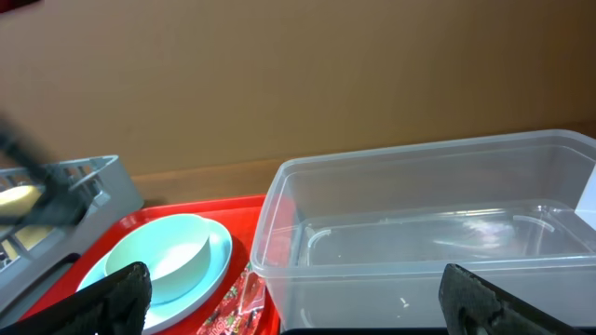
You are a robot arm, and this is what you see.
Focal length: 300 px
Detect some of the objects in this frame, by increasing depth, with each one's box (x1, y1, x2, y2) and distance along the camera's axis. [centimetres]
red patterned packet: [196, 263, 265, 335]; 29.2 cm
light blue plate: [77, 220, 232, 334]; 29.6 cm
clear plastic container: [251, 130, 596, 329]; 36.3 cm
mint green bowl: [104, 214, 210, 304]; 40.1 cm
red tray: [23, 195, 279, 335]; 45.6 cm

